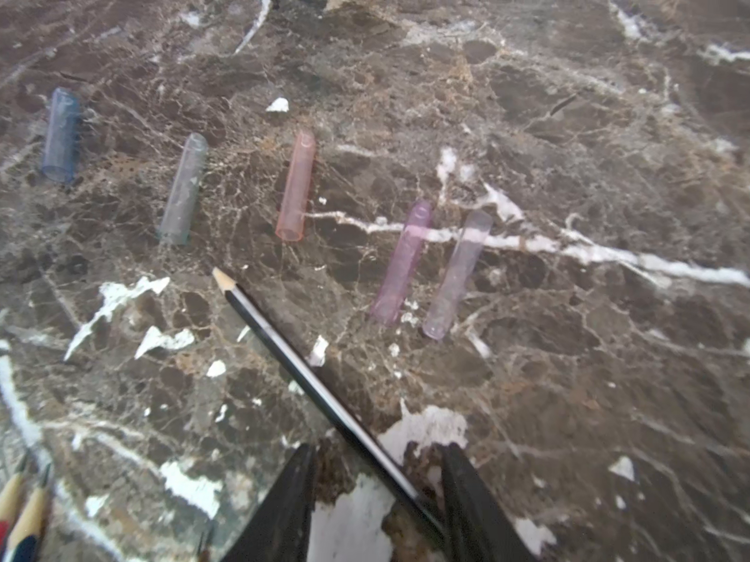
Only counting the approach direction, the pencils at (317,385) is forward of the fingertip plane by 2.0 centimetres.
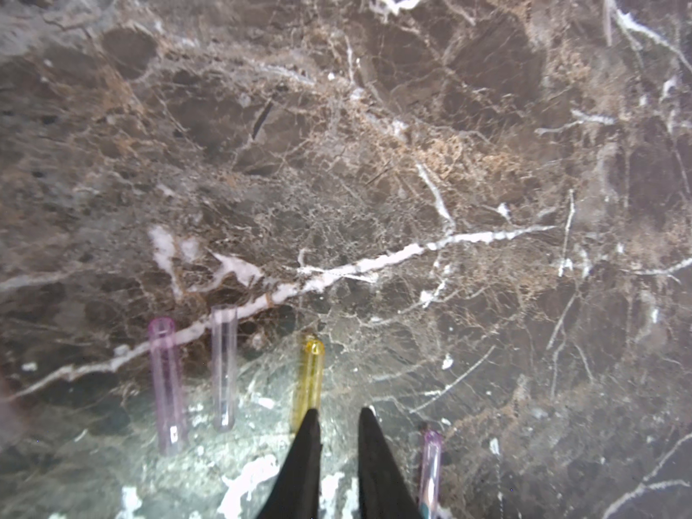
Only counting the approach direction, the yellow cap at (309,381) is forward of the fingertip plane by 3.5 centimetres.
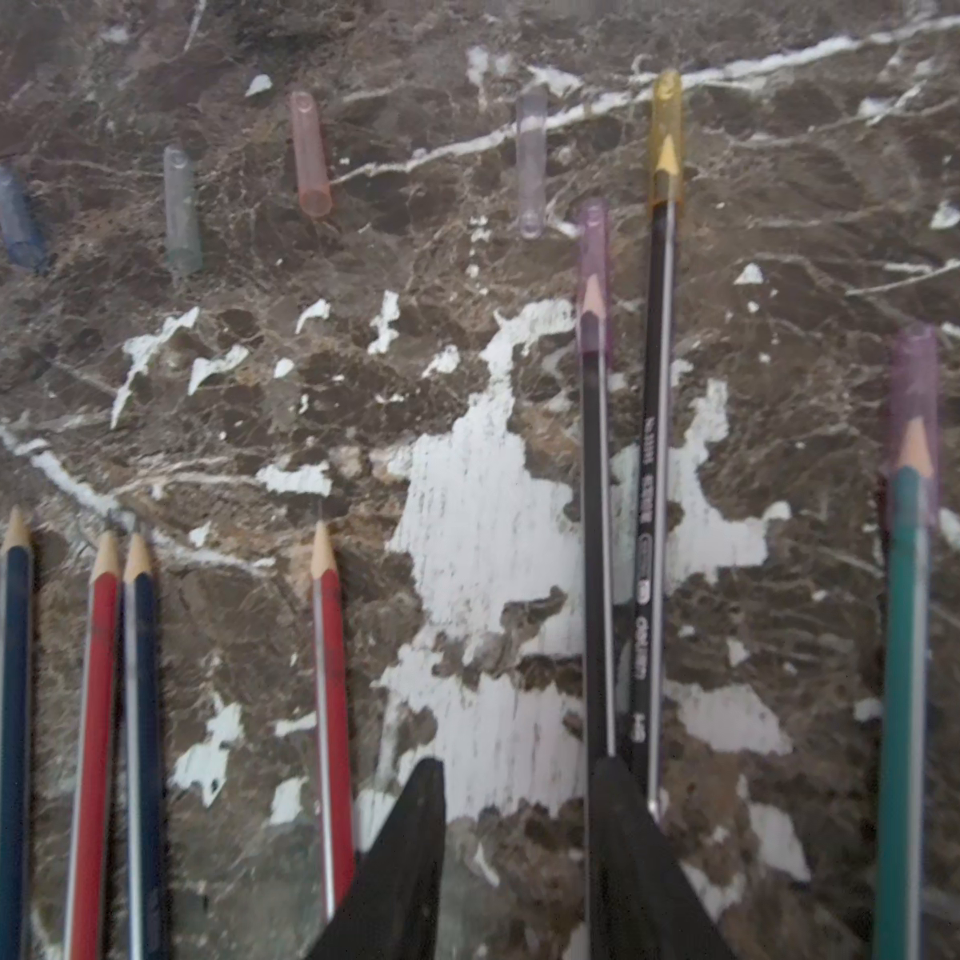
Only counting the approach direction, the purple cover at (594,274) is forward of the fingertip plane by 9.5 centimetres.
